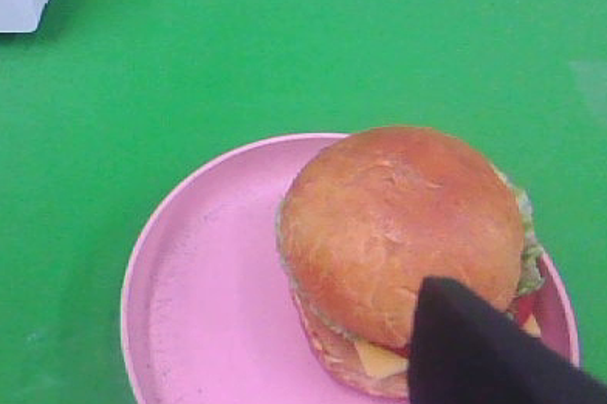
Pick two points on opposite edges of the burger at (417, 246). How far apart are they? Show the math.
Actual size ≈ 11.2 cm
Edges: (298, 305), (525, 194)
Apparent size = sqrt((525 - 298)^2 + (305 - 194)^2) = 253 px
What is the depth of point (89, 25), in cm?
55.5
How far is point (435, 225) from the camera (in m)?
0.304
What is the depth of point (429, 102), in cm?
48.8
